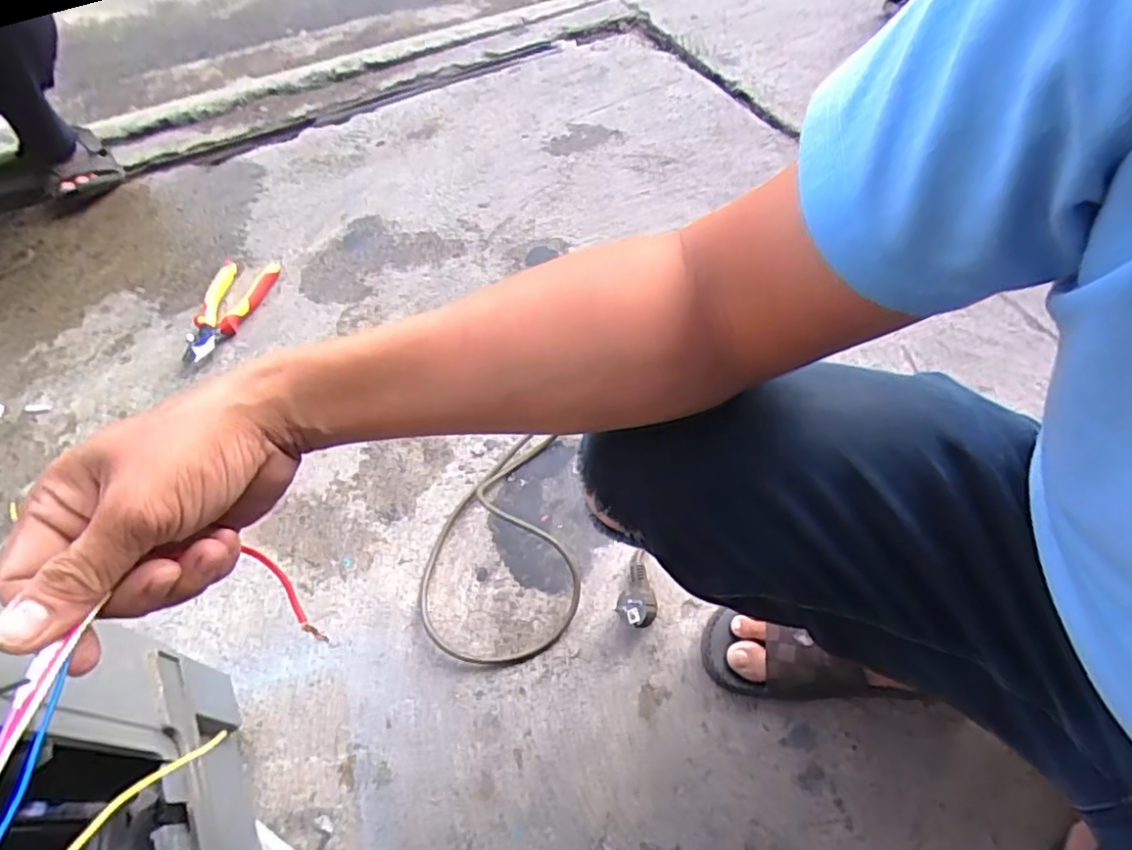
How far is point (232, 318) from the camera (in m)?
0.85
